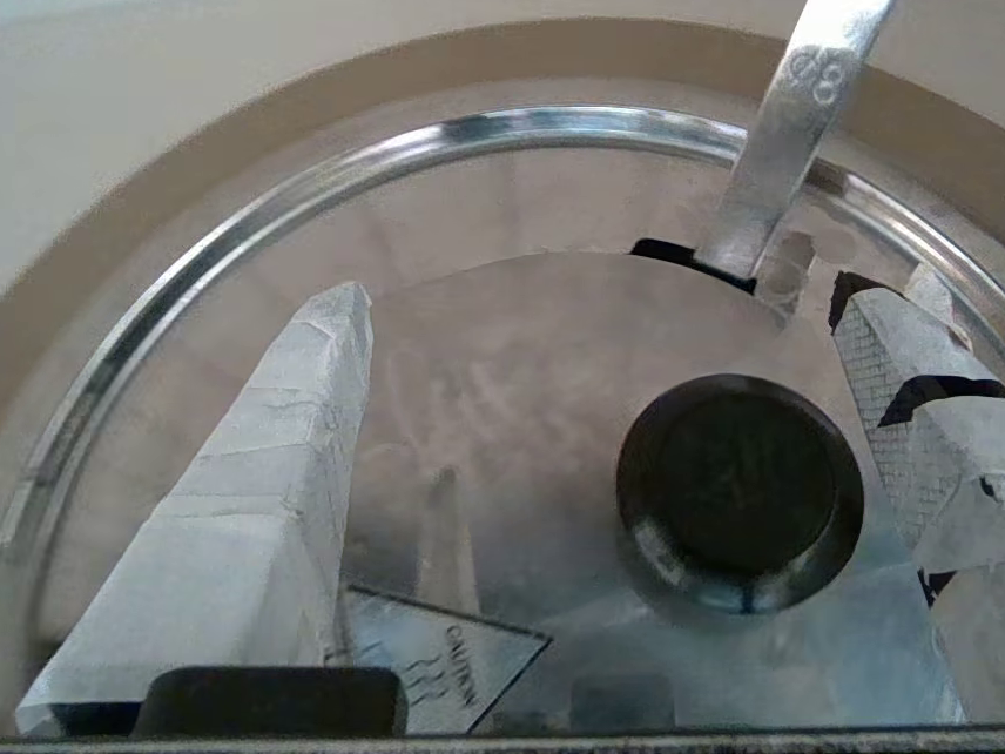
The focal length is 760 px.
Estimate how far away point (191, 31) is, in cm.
24.1
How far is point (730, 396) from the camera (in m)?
0.15
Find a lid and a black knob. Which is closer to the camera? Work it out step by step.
Lid: at (517, 377), depth ~ 17.8 cm
Black knob: at (737, 493), depth ~ 14.8 cm
Depths: 14.8 < 17.8
Closer: black knob
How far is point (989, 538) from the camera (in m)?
0.08
